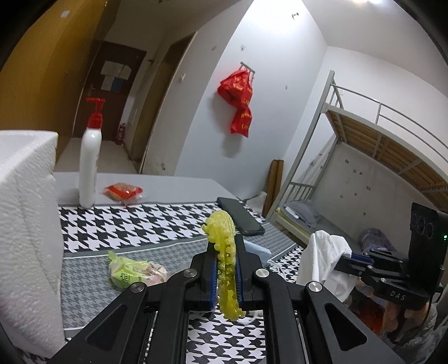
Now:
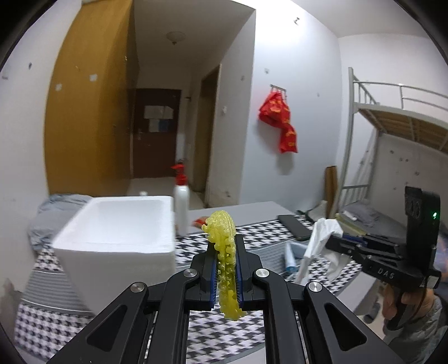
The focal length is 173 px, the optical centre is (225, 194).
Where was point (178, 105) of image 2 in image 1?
[138, 67]
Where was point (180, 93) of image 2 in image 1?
[145, 54]
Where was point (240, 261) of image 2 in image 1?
on the gripper
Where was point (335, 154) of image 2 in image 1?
[285, 150]
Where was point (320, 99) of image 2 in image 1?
[286, 93]
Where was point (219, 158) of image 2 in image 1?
[162, 126]
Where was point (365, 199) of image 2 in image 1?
[309, 200]
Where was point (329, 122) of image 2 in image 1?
[288, 117]
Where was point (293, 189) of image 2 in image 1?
[234, 175]
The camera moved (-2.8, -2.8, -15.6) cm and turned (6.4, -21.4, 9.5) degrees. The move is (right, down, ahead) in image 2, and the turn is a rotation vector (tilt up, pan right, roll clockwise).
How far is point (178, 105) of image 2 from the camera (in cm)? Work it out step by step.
In image 1: (138, 67)
Lens distortion: too large to triangulate
Depth by eye ≈ 343.0 cm
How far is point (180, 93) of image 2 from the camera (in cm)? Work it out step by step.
In image 1: (145, 54)
Lens distortion: too large to triangulate
Depth by eye ≈ 333.5 cm
